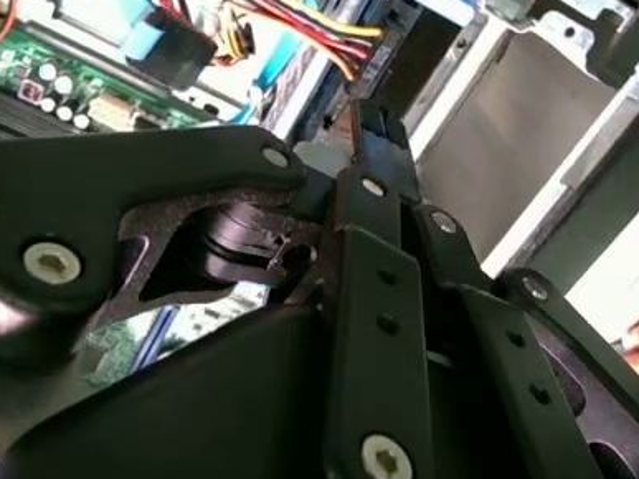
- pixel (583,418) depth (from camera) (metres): 0.109
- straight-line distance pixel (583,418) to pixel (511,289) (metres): 0.025
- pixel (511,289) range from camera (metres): 0.121
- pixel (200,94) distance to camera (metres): 0.346
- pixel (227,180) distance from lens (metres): 0.102
